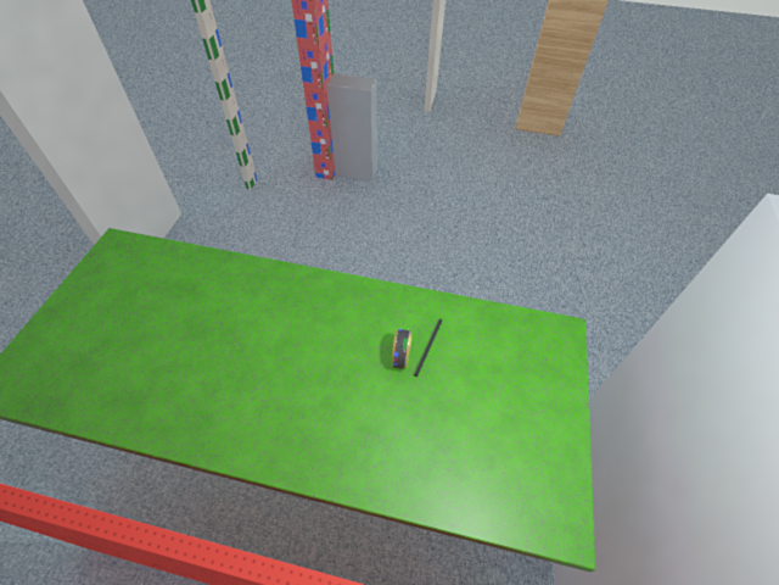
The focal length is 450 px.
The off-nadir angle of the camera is 37 degrees.
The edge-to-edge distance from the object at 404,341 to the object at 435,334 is 2.0 cm.
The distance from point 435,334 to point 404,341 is 12.5 cm.
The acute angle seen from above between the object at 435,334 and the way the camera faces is 23 degrees.
